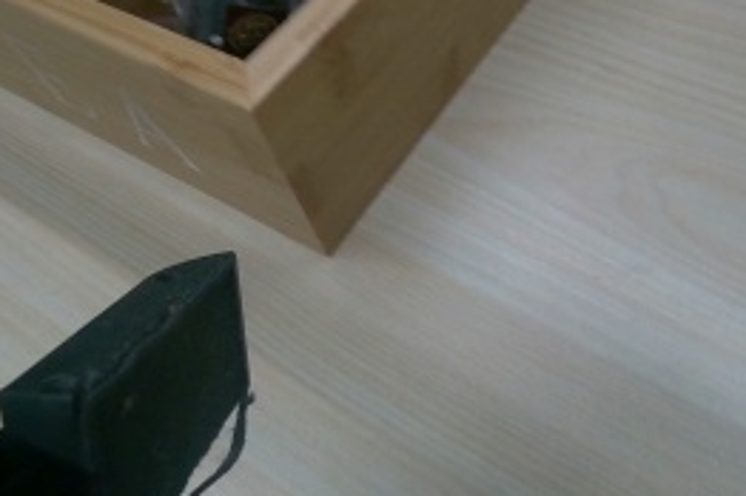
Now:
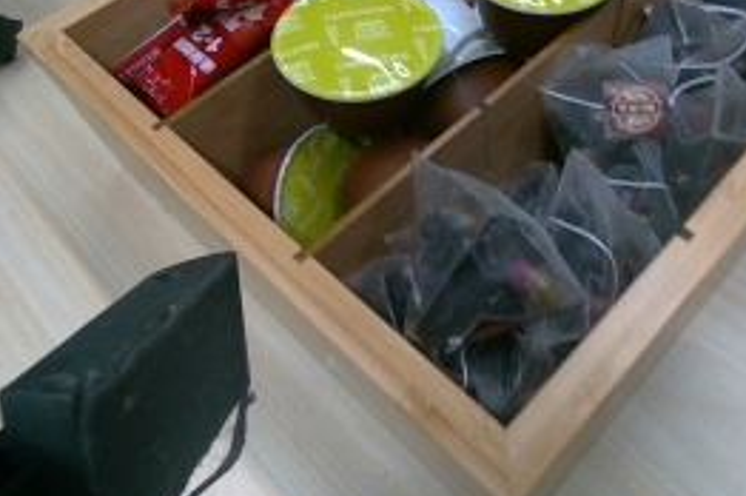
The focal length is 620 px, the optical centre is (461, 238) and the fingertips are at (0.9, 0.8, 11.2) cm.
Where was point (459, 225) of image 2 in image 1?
out of view
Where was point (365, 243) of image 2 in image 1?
out of view
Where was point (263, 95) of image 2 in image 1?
out of view
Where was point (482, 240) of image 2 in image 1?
out of view
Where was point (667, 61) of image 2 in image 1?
out of view
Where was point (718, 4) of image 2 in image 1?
out of view
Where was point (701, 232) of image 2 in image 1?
out of view
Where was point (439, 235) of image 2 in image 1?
out of view
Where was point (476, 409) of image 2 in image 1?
[221, 54]
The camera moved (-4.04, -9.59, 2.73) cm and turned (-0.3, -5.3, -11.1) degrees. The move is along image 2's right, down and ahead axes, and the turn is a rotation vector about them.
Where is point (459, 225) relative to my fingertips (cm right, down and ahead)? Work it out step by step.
Match in image 1: out of view, so can't triangulate
Estimated depth ≈ 15.7 cm
Right of the camera = (x − centre x) × depth / focal length = (459 − 461) × 15.7 / 620 = -0.1 cm
Down from the camera = (y − centre y) × depth / focal length = (225 − 238) × 15.7 / 620 = -0.3 cm
From the fingertips = (right, down, depth) − fingertips = (-0.1, -0.3, 15.7) − (0.9, 0.8, 11.2) = (-1.0, -1.1, 4.5) cm
If I closed now, would that point be between the fingertips? no
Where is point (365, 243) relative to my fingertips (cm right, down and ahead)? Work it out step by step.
Match in image 1: out of view, so can't triangulate
Estimated depth ≈ 17.7 cm
Right of the camera = (x − centre x) × depth / focal length = (365 − 461) × 17.7 / 620 = -2.7 cm
Down from the camera = (y − centre y) × depth / focal length = (243 − 238) × 17.7 / 620 = 0.1 cm
From the fingertips = (right, down, depth) − fingertips = (-2.7, 0.1, 17.7) − (0.9, 0.8, 11.2) = (-3.6, -0.7, 6.5) cm
If I closed now, would that point be between the fingertips? no
